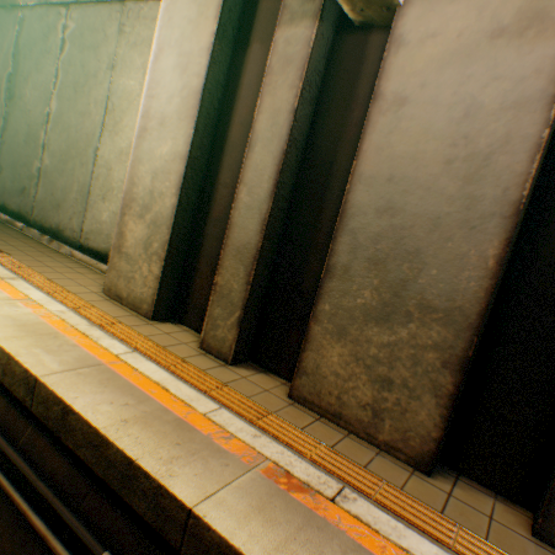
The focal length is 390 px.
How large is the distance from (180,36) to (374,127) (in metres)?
3.28

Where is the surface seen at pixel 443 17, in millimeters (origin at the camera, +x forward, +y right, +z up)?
(3467, 1530, 2371)

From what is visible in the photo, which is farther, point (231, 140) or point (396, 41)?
point (231, 140)

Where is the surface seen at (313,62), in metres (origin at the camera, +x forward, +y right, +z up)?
(4.34, 0.42, 2.38)

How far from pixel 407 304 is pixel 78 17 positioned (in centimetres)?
898

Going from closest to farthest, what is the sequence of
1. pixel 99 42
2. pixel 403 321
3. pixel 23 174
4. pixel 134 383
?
pixel 403 321
pixel 134 383
pixel 99 42
pixel 23 174

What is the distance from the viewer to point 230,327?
4874 millimetres

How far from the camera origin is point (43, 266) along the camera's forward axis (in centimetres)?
705

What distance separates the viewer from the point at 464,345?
332 cm

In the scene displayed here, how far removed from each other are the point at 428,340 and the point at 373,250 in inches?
39.7

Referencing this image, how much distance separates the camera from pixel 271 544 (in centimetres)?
244

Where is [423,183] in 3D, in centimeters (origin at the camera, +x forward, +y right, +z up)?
(355, 138, 87)

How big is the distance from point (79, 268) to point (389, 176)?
597 cm

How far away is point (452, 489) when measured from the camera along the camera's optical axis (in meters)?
3.37

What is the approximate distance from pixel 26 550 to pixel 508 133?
5.10m

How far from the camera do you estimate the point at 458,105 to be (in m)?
3.38

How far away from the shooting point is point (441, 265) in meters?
3.45

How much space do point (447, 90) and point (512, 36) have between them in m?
0.63

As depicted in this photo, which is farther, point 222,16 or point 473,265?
point 222,16

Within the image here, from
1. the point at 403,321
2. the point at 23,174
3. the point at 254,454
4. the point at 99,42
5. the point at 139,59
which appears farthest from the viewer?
the point at 23,174

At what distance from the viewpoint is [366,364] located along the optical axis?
3861mm

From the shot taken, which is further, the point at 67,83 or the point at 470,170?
the point at 67,83

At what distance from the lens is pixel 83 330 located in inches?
192
